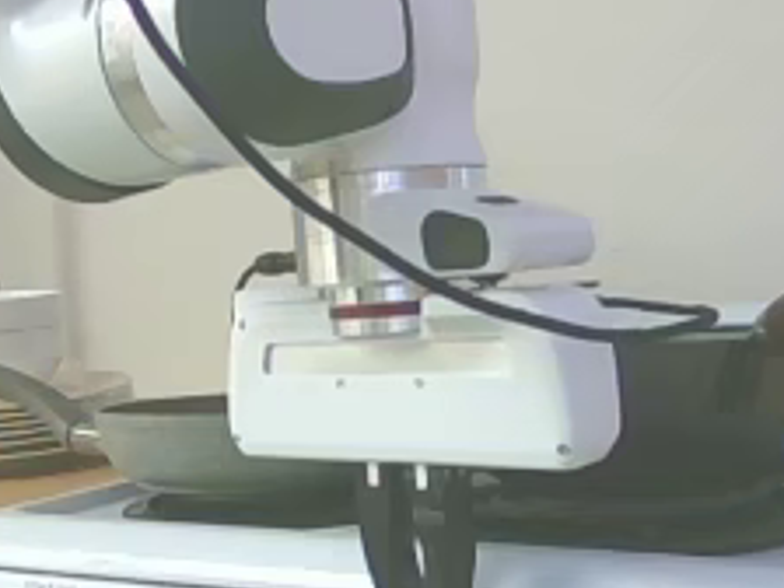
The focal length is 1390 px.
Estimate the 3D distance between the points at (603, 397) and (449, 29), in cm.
16.3
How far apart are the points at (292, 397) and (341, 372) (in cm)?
3.4
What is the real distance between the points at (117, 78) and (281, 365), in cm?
17.4
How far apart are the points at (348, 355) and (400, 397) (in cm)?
3.6
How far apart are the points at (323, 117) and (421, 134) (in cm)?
6.7
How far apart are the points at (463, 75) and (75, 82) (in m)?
0.16
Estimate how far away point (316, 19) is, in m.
0.50
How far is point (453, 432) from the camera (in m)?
0.58
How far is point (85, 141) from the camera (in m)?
0.55
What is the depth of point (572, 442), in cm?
54.4
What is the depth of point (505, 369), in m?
0.56
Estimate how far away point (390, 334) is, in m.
0.60
